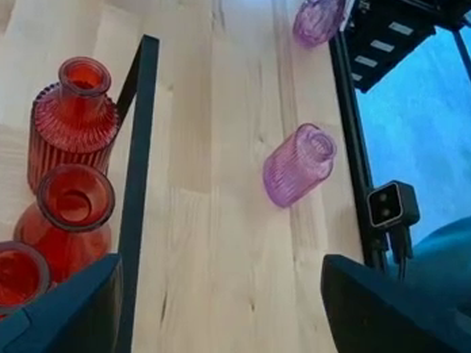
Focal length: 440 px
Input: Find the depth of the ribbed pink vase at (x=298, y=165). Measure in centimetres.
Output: About 43.4 centimetres.
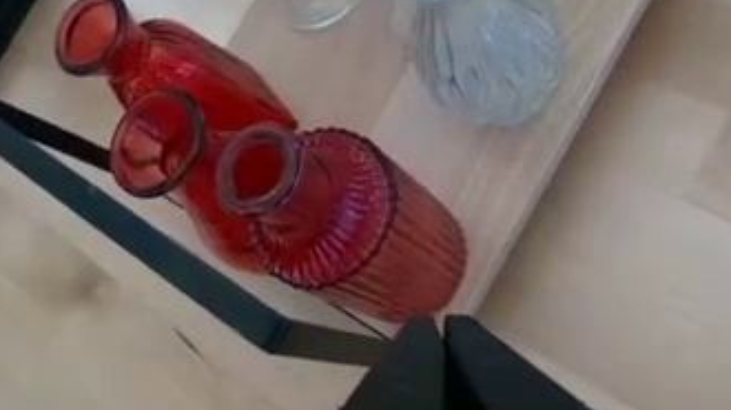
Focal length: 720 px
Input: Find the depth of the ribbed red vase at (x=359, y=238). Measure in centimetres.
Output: About 25.2 centimetres.
